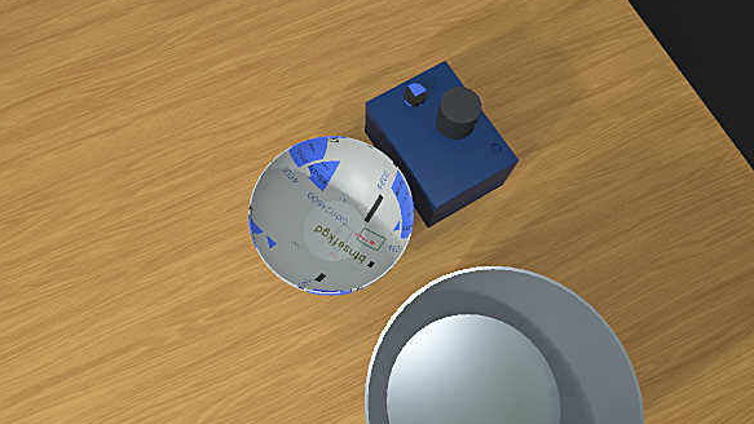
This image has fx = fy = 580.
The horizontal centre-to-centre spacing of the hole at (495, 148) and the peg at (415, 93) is 8.9 centimeters.
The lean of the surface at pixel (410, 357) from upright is 90°.
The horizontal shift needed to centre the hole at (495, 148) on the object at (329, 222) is 15.9 centimeters.
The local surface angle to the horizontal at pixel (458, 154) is 0°.
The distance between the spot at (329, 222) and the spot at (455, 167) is 13.5 centimeters.
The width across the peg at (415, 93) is 2.0 centimeters.
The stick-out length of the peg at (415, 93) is 0.8 centimeters.
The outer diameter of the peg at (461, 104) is 3.6 centimeters.
